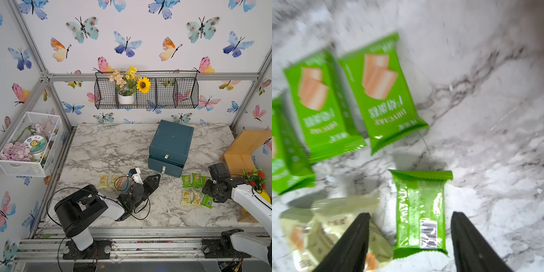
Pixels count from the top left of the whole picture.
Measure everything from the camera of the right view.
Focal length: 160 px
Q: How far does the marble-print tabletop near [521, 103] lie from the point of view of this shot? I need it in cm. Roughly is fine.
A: Around 13 centimeters.
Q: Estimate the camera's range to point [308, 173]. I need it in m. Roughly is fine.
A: Around 0.14 meters.
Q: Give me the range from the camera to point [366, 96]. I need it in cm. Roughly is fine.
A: Around 13 centimeters.
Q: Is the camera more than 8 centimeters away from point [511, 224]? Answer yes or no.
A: Yes.
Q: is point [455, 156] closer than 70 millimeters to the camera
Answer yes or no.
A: No.
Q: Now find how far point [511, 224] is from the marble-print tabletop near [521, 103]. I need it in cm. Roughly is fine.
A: Around 10 centimeters.
